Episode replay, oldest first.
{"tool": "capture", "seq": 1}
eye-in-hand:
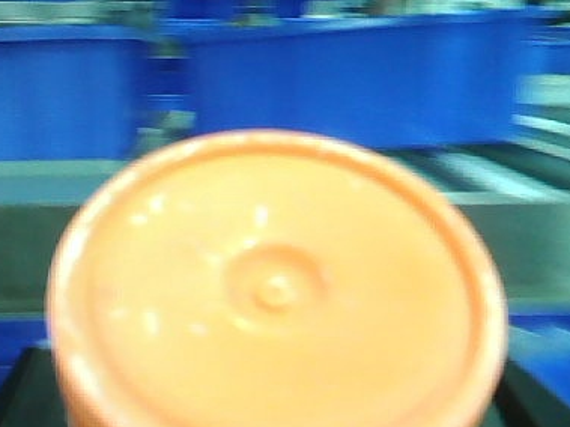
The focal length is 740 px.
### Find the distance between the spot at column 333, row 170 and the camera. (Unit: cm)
Looks like 9.5 cm.

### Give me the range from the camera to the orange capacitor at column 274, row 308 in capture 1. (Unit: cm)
Close to 8.3 cm.

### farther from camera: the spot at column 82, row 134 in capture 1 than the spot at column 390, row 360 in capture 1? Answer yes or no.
yes

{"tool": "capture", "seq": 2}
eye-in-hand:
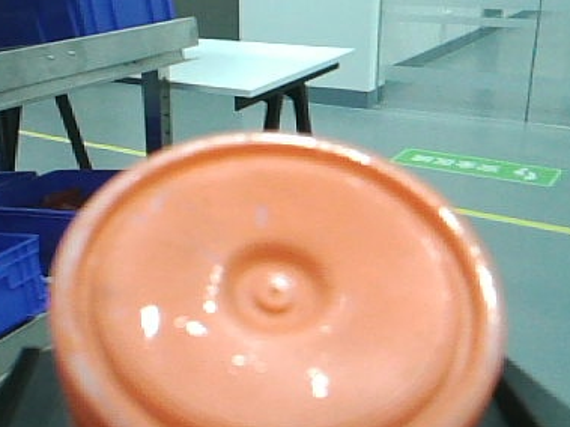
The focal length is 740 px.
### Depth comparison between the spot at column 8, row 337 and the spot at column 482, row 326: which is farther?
Farther: the spot at column 8, row 337

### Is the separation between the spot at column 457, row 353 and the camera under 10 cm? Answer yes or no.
yes

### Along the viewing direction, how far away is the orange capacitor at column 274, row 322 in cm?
Close to 7.9 cm.

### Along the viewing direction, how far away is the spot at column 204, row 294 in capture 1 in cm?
The spot at column 204, row 294 in capture 1 sits about 8.4 cm away.

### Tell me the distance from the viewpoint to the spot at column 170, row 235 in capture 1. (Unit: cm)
8.7 cm.

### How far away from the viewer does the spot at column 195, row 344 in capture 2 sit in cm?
Somewhere near 7.7 cm.

